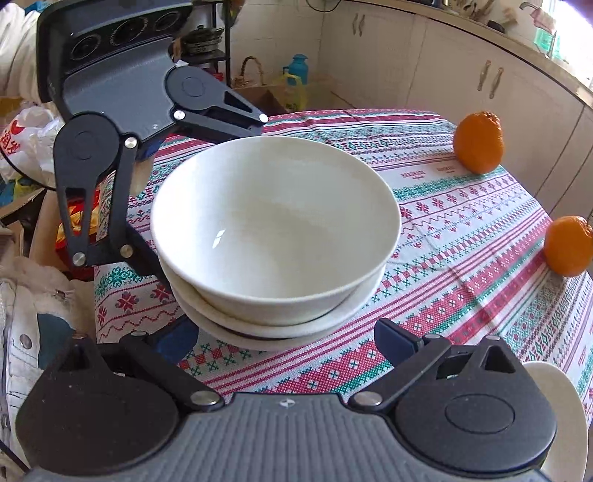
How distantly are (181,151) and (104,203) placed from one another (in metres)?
0.11

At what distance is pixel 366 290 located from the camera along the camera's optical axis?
0.371 feet

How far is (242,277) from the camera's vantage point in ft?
0.44

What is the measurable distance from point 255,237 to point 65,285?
1.091 ft

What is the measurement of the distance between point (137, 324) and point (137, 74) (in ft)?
0.55

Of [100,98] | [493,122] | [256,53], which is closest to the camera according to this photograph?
[100,98]

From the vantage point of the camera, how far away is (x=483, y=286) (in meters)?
0.21

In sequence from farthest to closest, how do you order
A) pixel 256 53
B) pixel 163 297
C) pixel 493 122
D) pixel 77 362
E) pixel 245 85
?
pixel 256 53 > pixel 245 85 > pixel 493 122 > pixel 163 297 > pixel 77 362

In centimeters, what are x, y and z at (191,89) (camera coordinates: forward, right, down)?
(15.7, -6.7, -11.4)

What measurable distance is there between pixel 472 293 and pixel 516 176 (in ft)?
3.00

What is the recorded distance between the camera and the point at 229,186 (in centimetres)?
13.7

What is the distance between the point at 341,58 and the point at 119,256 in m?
1.78

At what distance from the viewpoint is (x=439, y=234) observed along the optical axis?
0.24 m

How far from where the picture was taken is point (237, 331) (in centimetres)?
9.6

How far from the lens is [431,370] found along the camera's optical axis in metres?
0.07

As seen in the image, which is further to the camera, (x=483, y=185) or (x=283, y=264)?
(x=483, y=185)

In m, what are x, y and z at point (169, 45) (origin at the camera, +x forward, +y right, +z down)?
(0.133, -0.080, -0.142)

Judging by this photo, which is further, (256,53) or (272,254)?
(256,53)

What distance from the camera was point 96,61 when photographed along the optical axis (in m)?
0.10

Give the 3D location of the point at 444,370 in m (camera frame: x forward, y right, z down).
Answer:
(0.078, 0.054, 0.040)

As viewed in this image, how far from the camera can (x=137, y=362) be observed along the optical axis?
0.07m

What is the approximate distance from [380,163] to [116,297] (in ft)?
0.99

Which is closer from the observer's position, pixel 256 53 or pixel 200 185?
pixel 200 185
